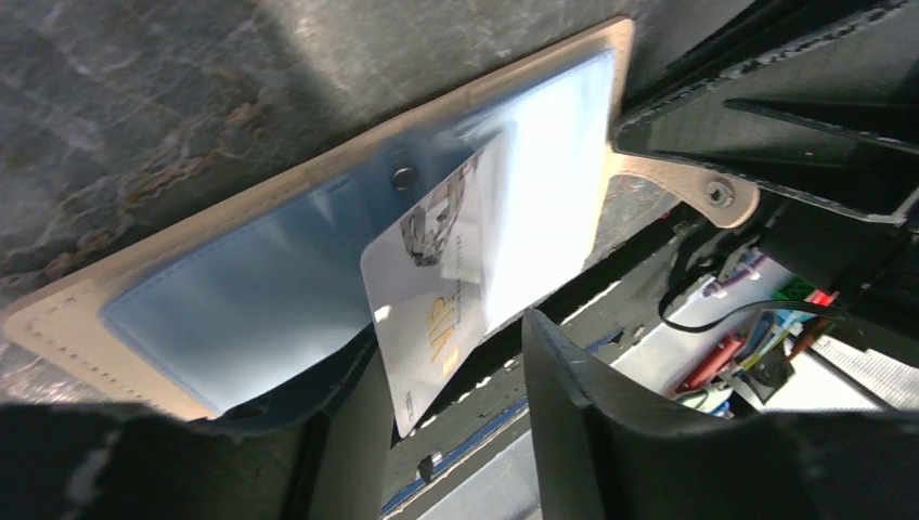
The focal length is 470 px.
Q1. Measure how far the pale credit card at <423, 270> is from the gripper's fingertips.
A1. I estimate 3.6 centimetres.

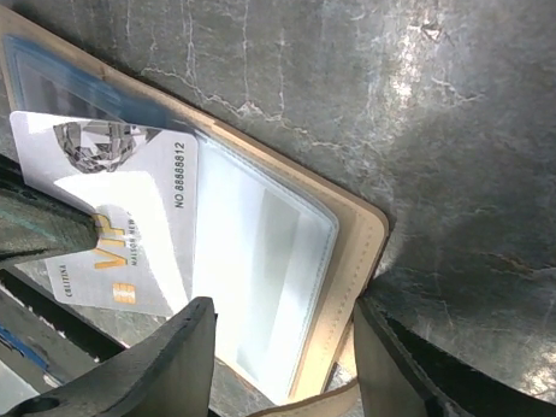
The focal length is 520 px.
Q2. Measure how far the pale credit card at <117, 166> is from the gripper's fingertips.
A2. I estimate 6.8 centimetres.

